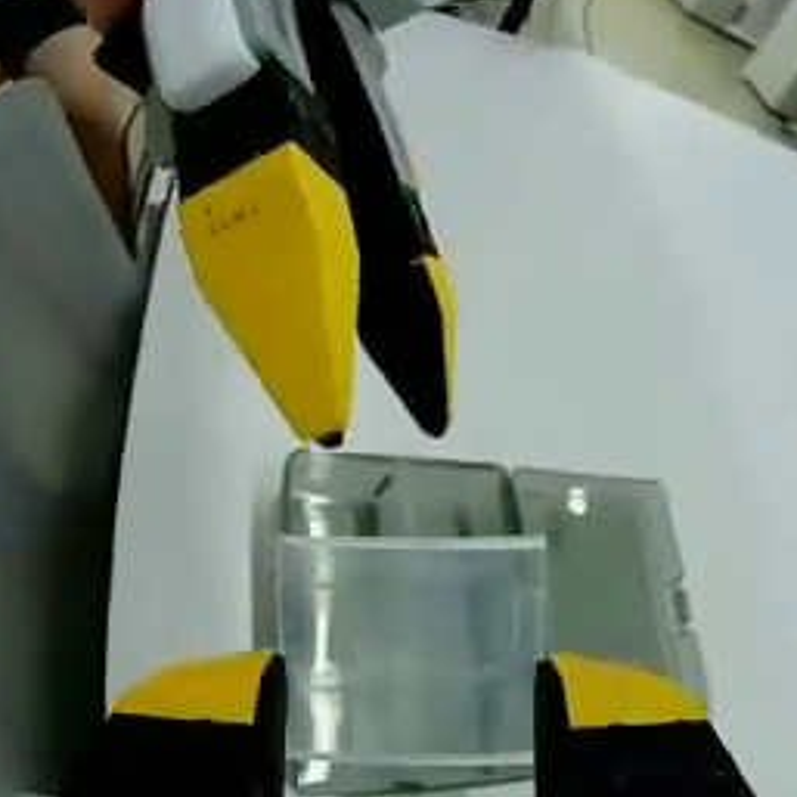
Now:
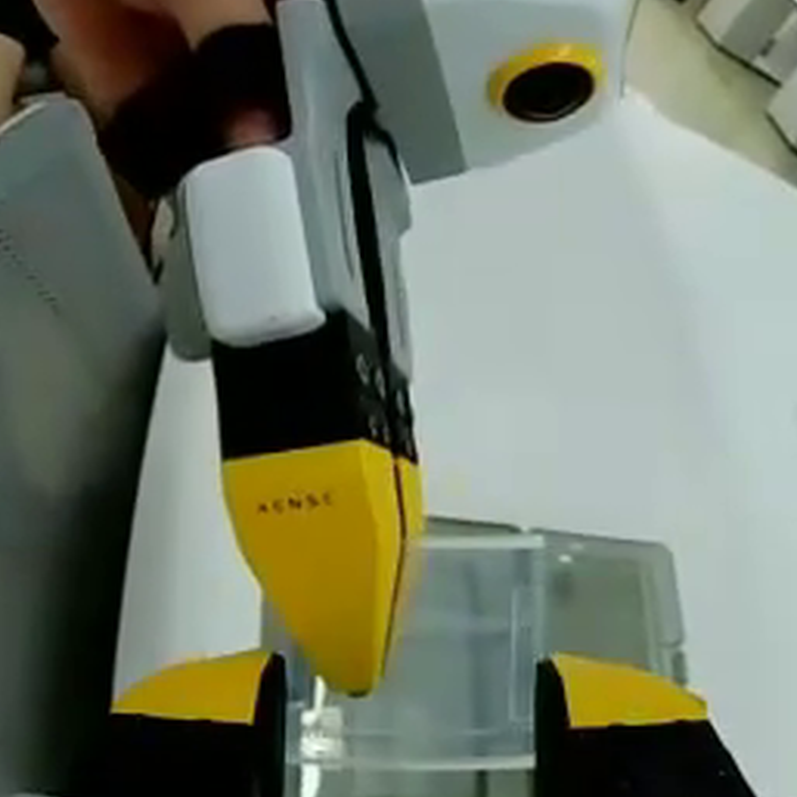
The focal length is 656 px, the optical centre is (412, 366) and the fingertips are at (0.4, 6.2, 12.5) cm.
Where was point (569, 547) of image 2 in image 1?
[562, 489]
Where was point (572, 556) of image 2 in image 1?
[565, 499]
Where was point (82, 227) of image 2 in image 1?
[55, 199]
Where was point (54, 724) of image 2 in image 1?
[52, 717]
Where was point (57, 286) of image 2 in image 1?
[34, 258]
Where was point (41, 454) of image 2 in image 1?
[32, 448]
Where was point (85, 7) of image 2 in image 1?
out of view
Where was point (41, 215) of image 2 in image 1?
[13, 187]
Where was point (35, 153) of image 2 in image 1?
[4, 126]
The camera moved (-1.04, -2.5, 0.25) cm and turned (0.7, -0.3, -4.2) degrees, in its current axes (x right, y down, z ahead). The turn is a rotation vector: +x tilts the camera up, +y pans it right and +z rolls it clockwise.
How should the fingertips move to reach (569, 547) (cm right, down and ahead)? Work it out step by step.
Same point in image 1: (562, 489)
Lens distortion: too large to triangulate
Estimated depth ≈ 35.9 cm
Right of the camera ≈ 9.0 cm
Down from the camera ≈ 10.4 cm
Offset = (right, down, depth) - fingertips = (9.0, 10.4, 35.9) - (0.4, 6.2, 12.5) = (8.6, 4.2, 23.4) cm
Between the fingers? no
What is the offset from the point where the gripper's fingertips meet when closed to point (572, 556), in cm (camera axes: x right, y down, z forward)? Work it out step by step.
Same point in image 1: (565, 499)
Lens distortion: too large to triangulate
Estimated depth ≈ 36.1 cm
Right of the camera ≈ 9.2 cm
Down from the camera ≈ 11.0 cm
Offset = (right, down, depth) - fingertips = (9.2, 11.0, 36.1) - (0.4, 6.2, 12.5) = (8.8, 4.8, 23.6) cm
Between the fingers? no
